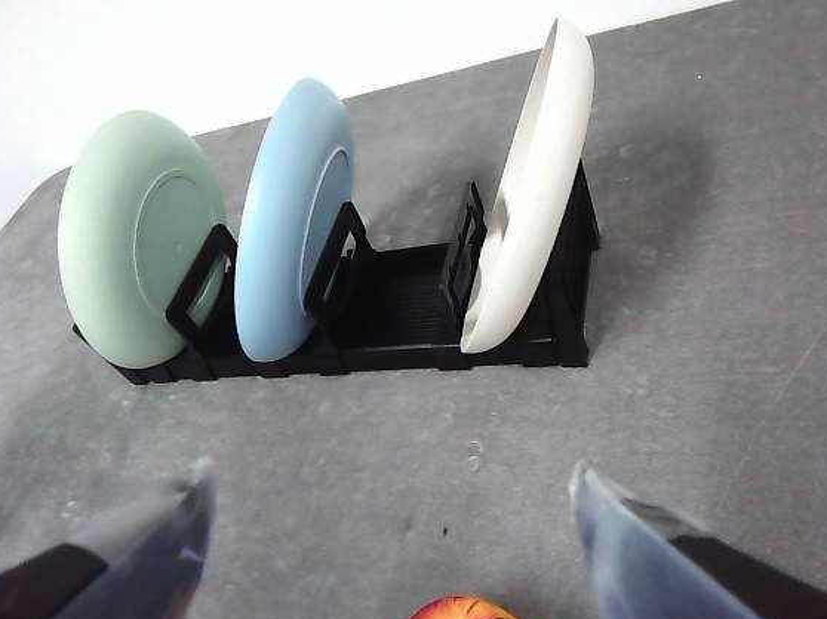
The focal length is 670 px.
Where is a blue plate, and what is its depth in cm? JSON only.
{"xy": [301, 178], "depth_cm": 39.8}
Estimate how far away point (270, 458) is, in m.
0.49
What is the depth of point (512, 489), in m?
0.40
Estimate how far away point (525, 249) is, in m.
0.33
